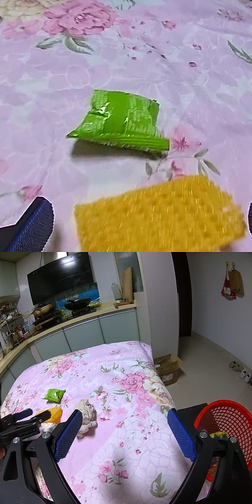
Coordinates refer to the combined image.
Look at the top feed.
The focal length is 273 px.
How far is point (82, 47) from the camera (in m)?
0.242
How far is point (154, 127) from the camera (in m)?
0.168
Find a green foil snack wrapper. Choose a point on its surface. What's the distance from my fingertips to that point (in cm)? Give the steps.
Where the fingertips would meet: at (148, 199), depth ~ 13.1 cm
Green foil snack wrapper: at (119, 125), depth ~ 16.0 cm
Forward = object depth - fingertip depth = 16.0 - 13.1 = 2.9 cm
Right of the fingertips ~ -1.7 cm
Down from the fingertips ~ -3.7 cm
Straight-line distance = sqrt(forward**2 + right**2 + down**2) = sqrt(2.9**2 + (-1.7)**2 + (-3.7)**2) = 5.0 cm
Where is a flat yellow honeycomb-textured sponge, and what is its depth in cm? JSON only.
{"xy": [160, 233], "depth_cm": 11.8}
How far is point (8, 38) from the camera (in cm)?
23.6
